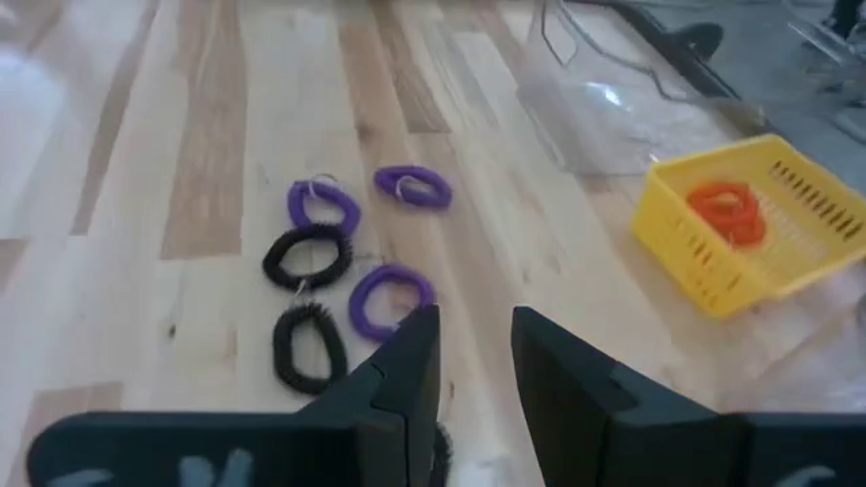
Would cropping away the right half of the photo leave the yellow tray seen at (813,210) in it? No
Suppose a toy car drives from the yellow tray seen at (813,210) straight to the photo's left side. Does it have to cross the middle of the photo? Yes
